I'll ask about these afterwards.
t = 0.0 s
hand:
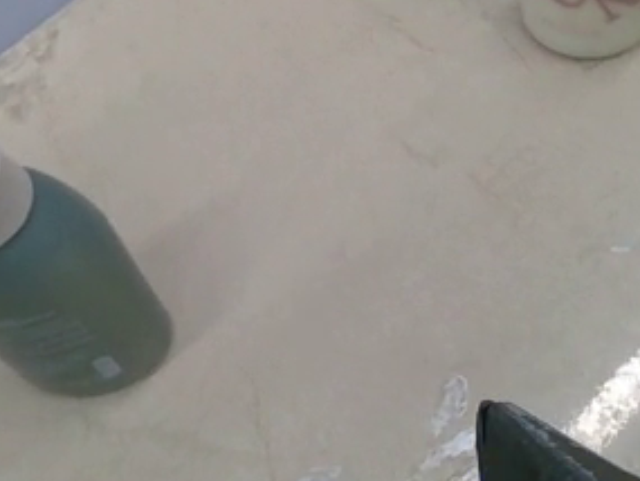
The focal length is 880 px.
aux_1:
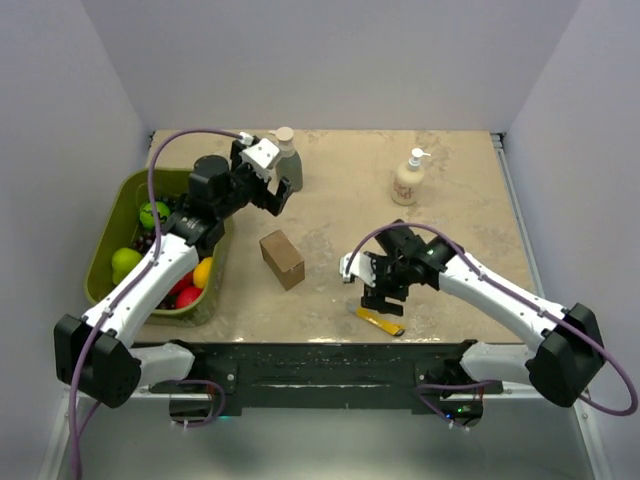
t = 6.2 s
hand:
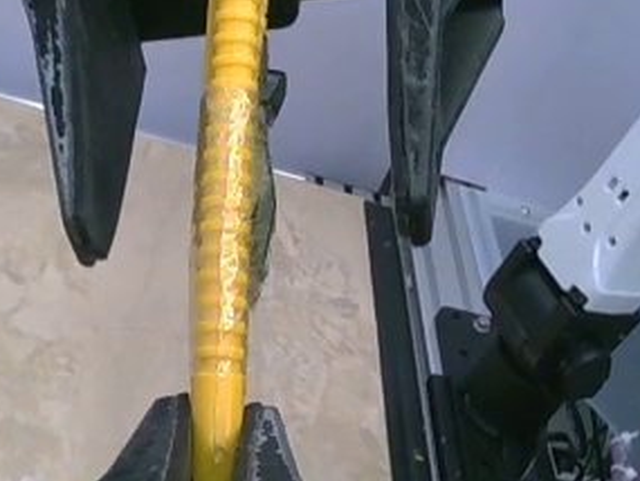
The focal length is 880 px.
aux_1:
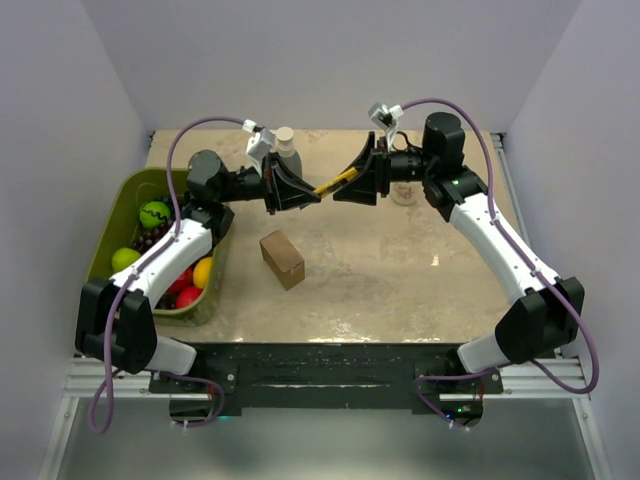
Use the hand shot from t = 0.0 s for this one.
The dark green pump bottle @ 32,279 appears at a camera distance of 0.341 m.
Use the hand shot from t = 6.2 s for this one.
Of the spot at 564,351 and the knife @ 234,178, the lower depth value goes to the knife @ 234,178.
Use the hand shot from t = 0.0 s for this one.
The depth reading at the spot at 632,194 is 0.466 m.
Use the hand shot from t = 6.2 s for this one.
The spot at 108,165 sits 0.163 m from the camera.
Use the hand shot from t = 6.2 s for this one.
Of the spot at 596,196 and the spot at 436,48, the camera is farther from the spot at 596,196.
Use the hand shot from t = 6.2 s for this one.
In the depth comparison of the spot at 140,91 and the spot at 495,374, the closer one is the spot at 140,91.
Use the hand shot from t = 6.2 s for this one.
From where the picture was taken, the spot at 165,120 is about 0.815 m away.
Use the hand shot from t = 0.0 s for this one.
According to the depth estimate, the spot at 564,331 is 0.433 m from the camera.
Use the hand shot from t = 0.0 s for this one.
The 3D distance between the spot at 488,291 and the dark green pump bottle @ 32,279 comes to 0.226 m.
